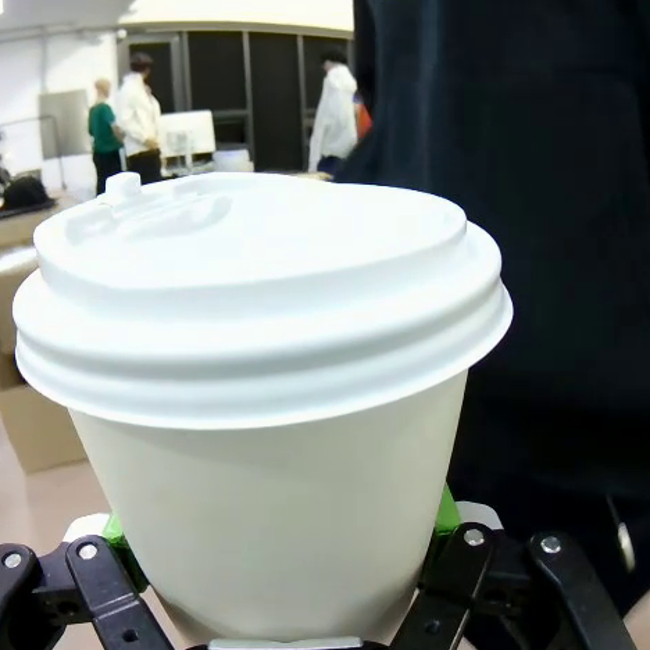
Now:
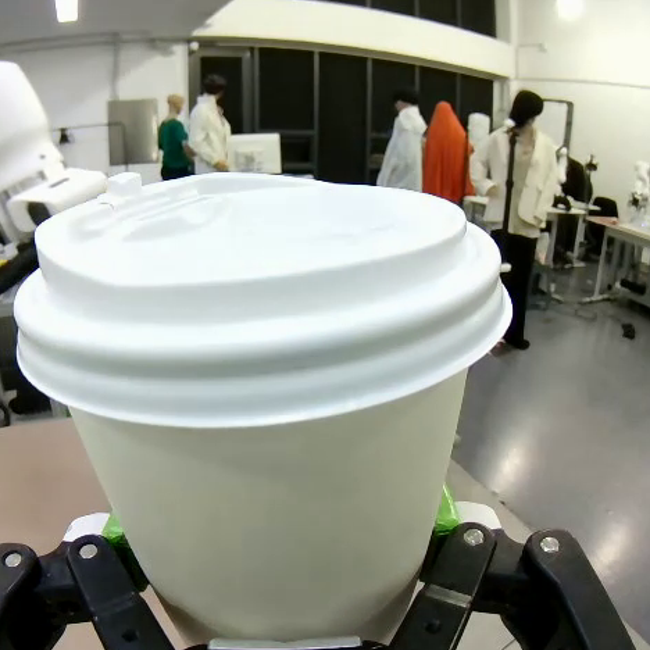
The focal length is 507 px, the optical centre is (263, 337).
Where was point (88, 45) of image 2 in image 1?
[15, 40]
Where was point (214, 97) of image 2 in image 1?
[141, 75]
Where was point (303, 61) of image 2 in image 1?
[232, 42]
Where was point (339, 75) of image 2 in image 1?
[270, 53]
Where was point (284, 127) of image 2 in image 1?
[216, 107]
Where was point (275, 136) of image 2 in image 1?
[207, 114]
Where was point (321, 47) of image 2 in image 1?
[250, 27]
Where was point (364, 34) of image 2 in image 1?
[293, 10]
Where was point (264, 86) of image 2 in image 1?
[194, 69]
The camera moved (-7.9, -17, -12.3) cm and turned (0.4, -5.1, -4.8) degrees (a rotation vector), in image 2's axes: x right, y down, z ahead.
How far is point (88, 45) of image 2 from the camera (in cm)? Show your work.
In image 1: (15, 40)
Lens distortion: too large to triangulate
Estimated depth ≈ 495.0 cm
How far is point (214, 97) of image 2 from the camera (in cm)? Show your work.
In image 1: (141, 75)
Lens distortion: too large to triangulate
Estimated depth ≈ 381.0 cm
